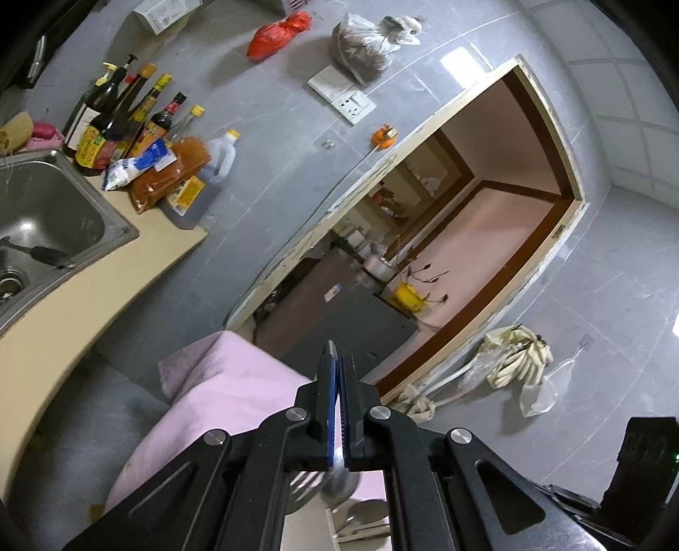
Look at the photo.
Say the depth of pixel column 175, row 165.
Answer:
Its depth is about 42.9 centimetres.
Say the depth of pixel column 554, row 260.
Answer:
Its depth is about 83.3 centimetres.
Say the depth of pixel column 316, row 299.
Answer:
Its depth is about 136.4 centimetres.
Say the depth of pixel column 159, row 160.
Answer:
Its depth is about 41.5 centimetres.
